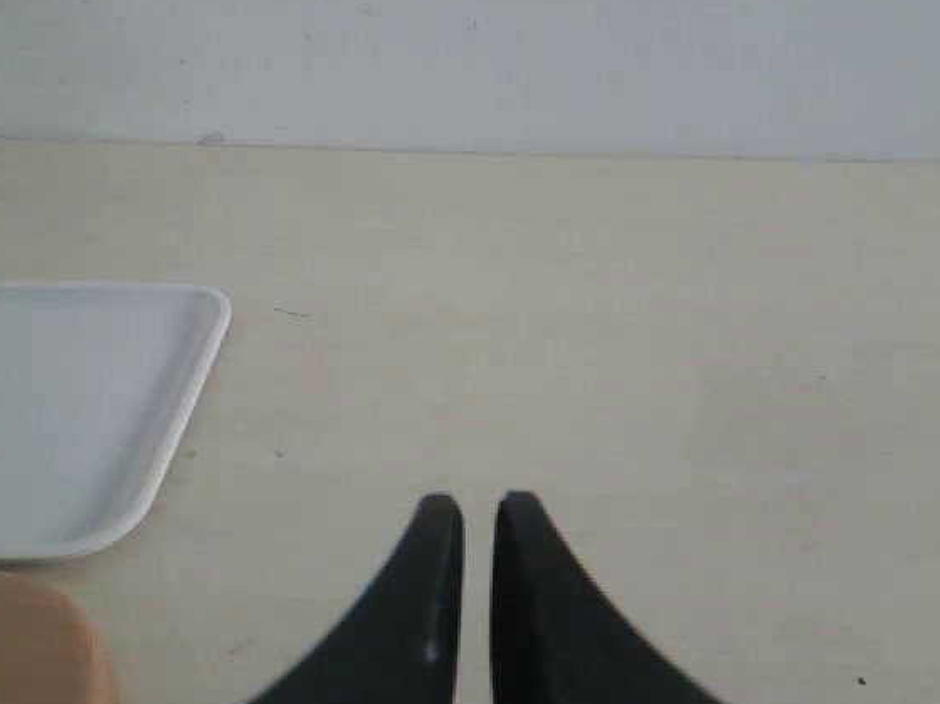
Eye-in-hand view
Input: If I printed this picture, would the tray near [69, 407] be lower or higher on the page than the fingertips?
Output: The tray near [69, 407] is higher in the picture.
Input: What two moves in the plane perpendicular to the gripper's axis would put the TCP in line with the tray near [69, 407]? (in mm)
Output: Go 198 millimetres to the left and 104 millimetres down.
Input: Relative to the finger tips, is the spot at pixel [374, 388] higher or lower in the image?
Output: The spot at pixel [374, 388] is higher in the image.
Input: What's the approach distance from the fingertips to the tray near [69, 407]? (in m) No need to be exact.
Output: Roughly 0.27 metres ahead of the tips.
